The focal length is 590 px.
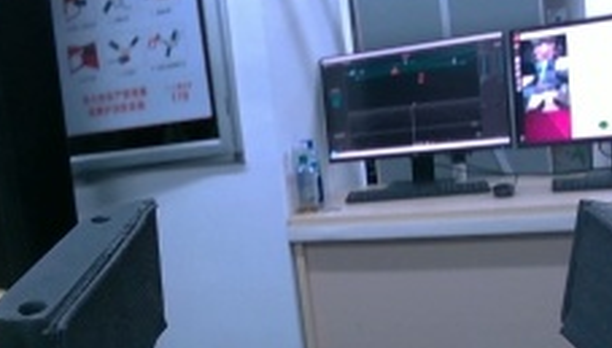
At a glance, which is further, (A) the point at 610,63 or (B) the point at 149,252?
(A) the point at 610,63

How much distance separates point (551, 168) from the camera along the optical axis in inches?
84.51

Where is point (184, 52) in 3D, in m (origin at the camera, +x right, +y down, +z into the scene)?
(-0.330, -0.330, 1.615)

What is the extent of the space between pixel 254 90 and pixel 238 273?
0.519 m

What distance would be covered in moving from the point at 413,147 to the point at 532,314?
649mm

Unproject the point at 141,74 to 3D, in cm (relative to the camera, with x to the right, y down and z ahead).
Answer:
(-46.2, -27.9, 166.4)

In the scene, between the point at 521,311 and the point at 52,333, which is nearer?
the point at 52,333

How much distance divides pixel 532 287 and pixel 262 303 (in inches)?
28.57

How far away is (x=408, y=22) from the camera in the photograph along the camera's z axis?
2.178 m

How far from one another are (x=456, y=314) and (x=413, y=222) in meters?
0.269

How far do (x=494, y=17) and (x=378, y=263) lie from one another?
1.062 meters

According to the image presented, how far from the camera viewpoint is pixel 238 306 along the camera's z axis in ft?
5.525

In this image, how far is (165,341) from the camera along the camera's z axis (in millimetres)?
1784

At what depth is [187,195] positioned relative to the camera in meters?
1.689

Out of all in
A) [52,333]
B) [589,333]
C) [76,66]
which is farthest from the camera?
[76,66]

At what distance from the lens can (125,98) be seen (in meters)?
1.688

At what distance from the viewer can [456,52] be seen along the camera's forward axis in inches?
69.84

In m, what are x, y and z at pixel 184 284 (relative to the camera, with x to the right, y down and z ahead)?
(-0.359, 0.329, 1.732)

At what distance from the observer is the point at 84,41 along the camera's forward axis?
1.697 metres

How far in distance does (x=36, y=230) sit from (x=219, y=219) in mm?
483

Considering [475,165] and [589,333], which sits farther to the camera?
[475,165]

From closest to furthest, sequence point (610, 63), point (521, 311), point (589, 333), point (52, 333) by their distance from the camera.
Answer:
point (52, 333)
point (589, 333)
point (521, 311)
point (610, 63)

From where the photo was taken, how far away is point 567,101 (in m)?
1.657
